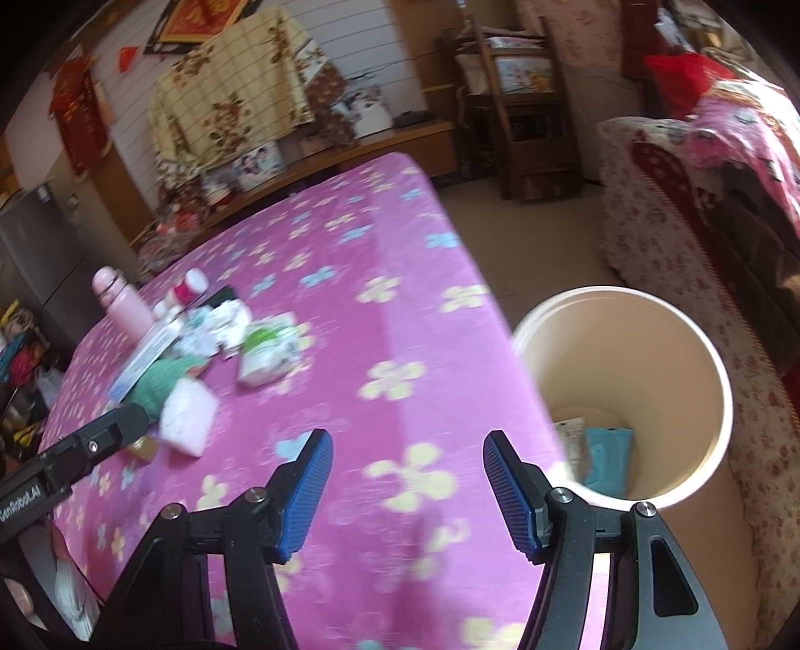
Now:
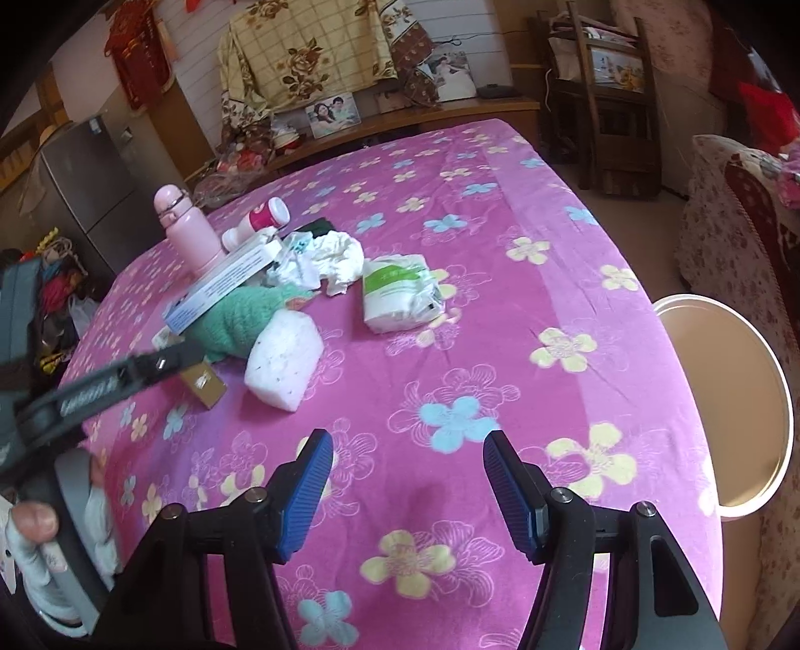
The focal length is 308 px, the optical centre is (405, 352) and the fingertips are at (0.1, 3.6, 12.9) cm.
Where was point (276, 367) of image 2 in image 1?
[178, 423]
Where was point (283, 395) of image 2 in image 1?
[187, 444]
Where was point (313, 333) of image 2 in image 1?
[205, 394]
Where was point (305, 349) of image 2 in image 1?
[199, 407]
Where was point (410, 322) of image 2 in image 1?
[270, 376]
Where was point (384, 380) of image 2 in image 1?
[256, 424]
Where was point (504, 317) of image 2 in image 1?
[345, 358]
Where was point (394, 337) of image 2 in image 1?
[264, 388]
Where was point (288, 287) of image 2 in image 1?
[189, 357]
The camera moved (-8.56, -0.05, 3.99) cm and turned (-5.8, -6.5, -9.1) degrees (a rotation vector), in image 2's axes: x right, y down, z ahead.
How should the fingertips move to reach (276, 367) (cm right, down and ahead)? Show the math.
Match in image 1: (178, 423)
Lens distortion: too large to triangulate
Depth ≈ 17.7 cm
Right of the camera ≈ -7.9 cm
Down from the camera ≈ 0.9 cm
From the fingertips = (right, down, depth) − fingertips = (-7.9, 0.9, 17.7) − (0.1, 3.6, 12.9) = (-8.0, -2.7, 4.8) cm
Between the fingers? no
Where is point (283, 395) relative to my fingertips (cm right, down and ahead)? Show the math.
Match in image 1: (187, 444)
Lens distortion: too large to triangulate
Depth ≈ 18.0 cm
Right of the camera ≈ -7.6 cm
Down from the camera ≈ 2.7 cm
From the fingertips = (right, down, depth) − fingertips = (-7.6, 2.7, 18.0) − (0.1, 3.6, 12.9) = (-7.7, -0.9, 5.1) cm
Between the fingers? no
